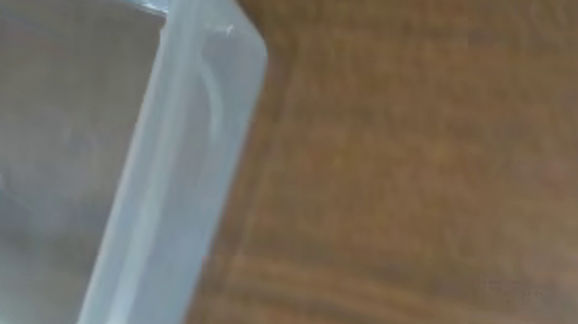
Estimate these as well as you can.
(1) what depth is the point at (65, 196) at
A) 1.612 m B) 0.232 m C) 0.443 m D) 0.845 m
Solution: B) 0.232 m
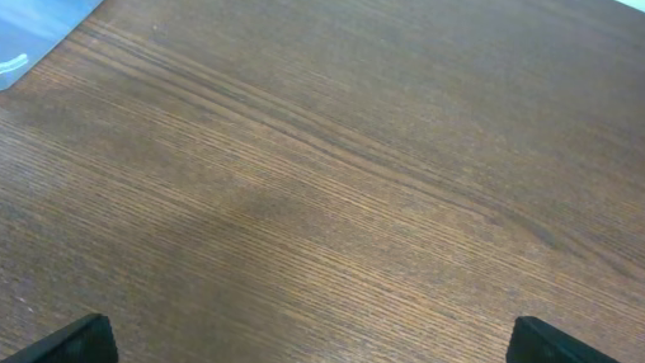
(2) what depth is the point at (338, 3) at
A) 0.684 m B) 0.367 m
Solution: B) 0.367 m
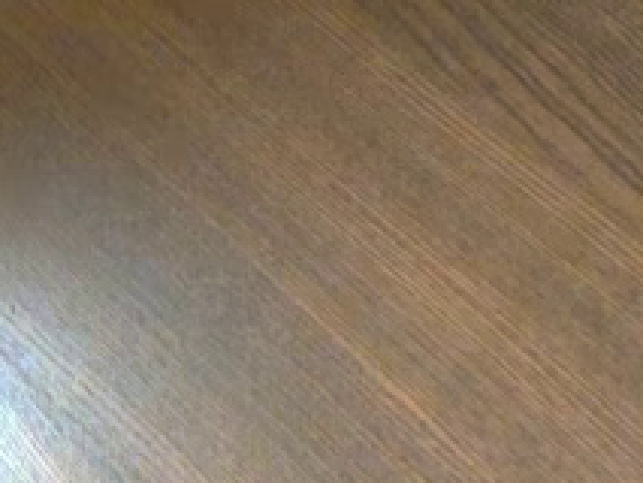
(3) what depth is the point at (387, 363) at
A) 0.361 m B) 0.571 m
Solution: A) 0.361 m
